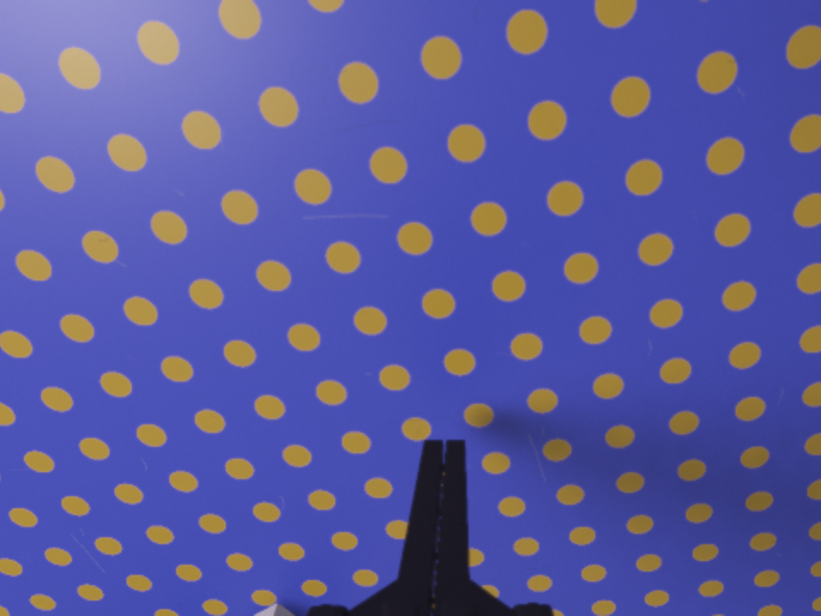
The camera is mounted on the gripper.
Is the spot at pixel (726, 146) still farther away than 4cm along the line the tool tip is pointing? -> No
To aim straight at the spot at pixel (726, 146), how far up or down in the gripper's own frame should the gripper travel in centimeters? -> Up 8.2cm
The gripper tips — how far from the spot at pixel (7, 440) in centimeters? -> 14.0cm
